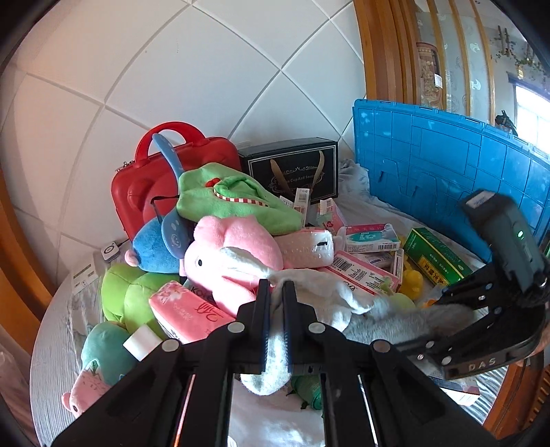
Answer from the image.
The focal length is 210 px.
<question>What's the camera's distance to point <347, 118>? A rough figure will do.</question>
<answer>32 inches.</answer>
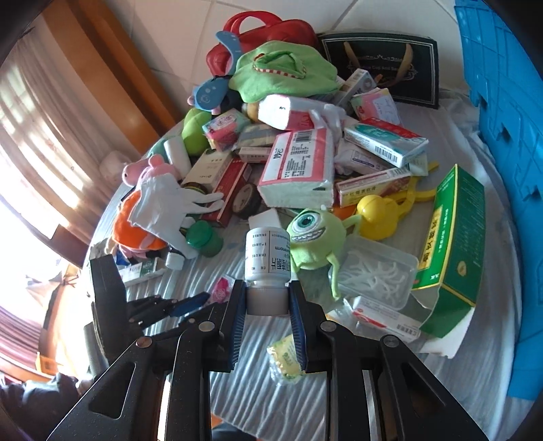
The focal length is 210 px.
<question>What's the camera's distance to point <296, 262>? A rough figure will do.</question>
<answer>8 inches.</answer>
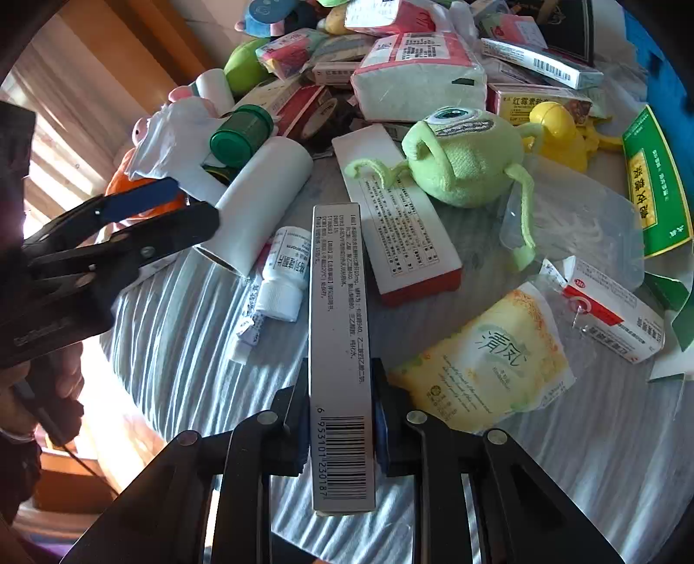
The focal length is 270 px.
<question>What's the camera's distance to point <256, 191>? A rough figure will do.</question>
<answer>6 inches.</answer>
